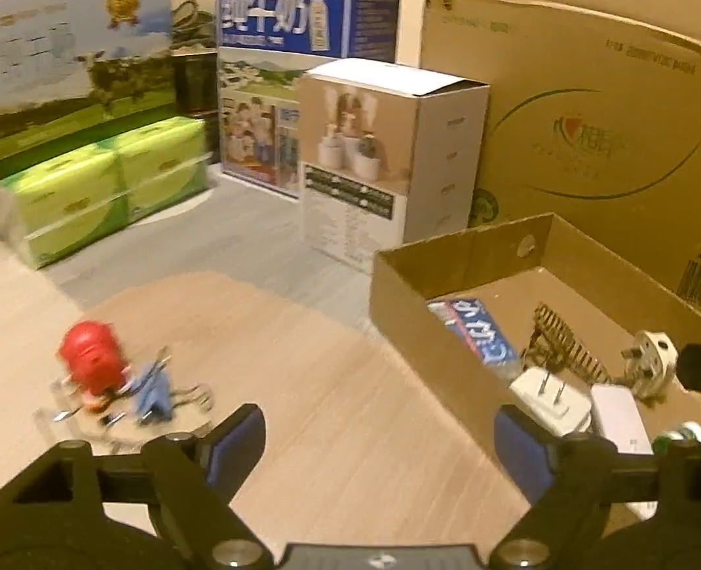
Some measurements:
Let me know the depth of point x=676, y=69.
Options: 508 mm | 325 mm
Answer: 325 mm
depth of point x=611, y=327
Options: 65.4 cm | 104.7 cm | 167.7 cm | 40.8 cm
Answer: 40.8 cm
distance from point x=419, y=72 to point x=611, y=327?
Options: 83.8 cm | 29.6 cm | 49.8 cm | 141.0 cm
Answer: 29.6 cm
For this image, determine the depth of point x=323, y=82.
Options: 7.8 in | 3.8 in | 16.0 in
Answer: 16.0 in
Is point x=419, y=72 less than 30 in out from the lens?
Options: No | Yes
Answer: Yes
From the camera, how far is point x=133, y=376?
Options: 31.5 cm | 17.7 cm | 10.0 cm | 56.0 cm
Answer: 31.5 cm
